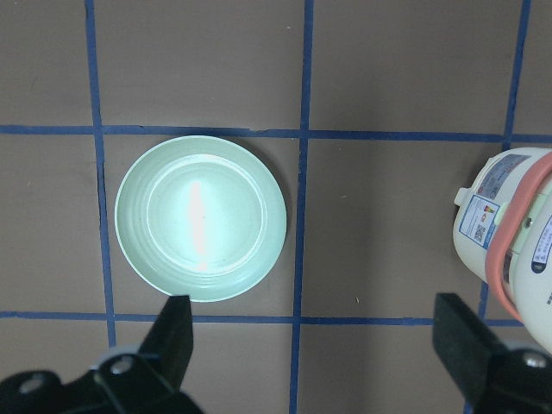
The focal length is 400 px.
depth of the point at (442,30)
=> 0.460 m
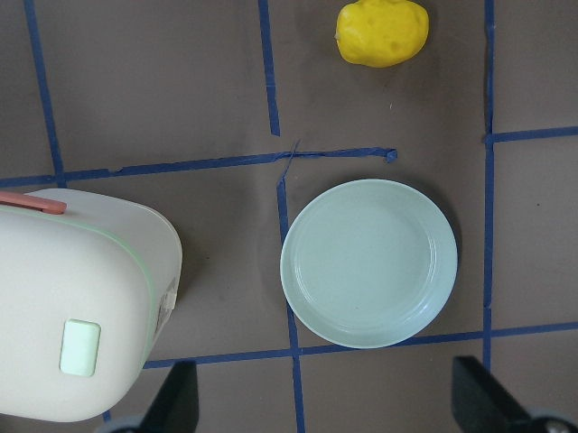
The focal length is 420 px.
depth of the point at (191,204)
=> 0.479 m
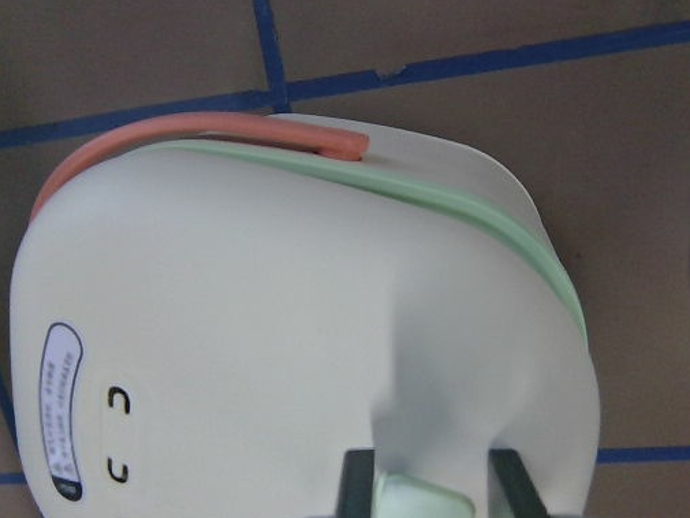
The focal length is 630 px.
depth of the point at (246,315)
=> 0.186 m
